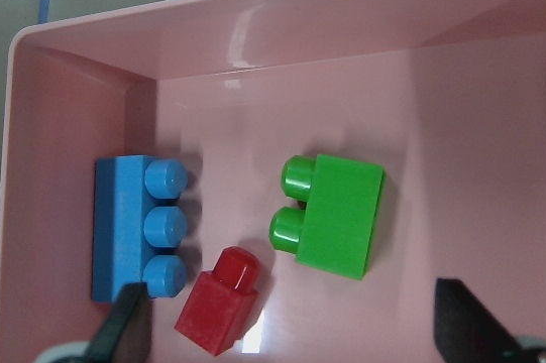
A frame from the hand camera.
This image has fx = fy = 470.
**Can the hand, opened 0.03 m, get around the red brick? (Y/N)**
N.

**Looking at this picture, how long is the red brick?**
~0.062 m.

